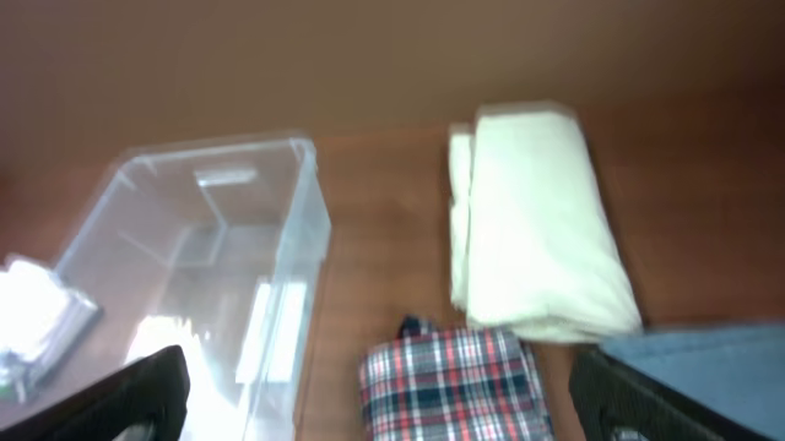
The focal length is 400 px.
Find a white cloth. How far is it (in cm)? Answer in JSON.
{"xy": [541, 283], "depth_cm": 41.2}
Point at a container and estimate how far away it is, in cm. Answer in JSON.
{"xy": [194, 252], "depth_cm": 58.2}
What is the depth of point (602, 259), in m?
0.42
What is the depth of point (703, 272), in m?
0.43
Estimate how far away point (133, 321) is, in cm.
53.0
